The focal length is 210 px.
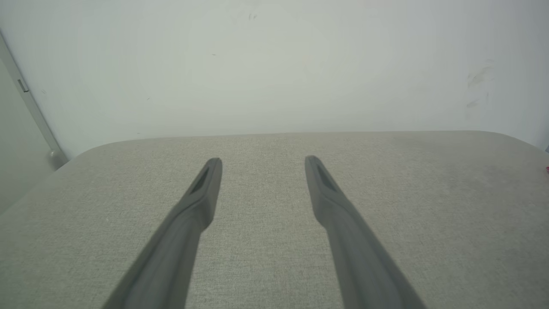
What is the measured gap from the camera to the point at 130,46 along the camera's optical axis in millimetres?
559

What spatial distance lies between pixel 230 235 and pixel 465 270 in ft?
0.859

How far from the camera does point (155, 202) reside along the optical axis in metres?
0.298

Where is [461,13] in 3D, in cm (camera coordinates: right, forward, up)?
(53.2, 56.4, 37.7)

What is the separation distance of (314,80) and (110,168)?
0.544 meters

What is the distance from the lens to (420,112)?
70.4cm

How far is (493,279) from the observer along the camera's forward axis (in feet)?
0.680

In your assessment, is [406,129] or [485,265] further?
[406,129]

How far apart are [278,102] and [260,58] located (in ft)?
0.453

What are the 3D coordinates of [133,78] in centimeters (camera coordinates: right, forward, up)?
(-40.3, 60.1, 19.9)

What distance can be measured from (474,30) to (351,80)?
384 mm

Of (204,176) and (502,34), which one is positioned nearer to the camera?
(204,176)

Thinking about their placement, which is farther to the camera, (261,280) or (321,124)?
(321,124)

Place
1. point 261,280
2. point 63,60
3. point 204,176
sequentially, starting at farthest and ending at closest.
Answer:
point 63,60, point 261,280, point 204,176

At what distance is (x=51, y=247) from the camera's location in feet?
0.771

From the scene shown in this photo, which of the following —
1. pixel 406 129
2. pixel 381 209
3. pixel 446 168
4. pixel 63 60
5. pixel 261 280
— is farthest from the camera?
pixel 406 129

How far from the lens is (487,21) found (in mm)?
575

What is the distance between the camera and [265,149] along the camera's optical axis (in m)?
0.430

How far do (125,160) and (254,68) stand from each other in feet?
1.300

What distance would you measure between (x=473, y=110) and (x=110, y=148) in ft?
3.610

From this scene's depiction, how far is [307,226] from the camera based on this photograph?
261 mm

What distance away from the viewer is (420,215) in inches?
10.82

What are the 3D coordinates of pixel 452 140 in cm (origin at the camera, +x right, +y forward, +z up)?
(41.0, 47.0, 1.6)
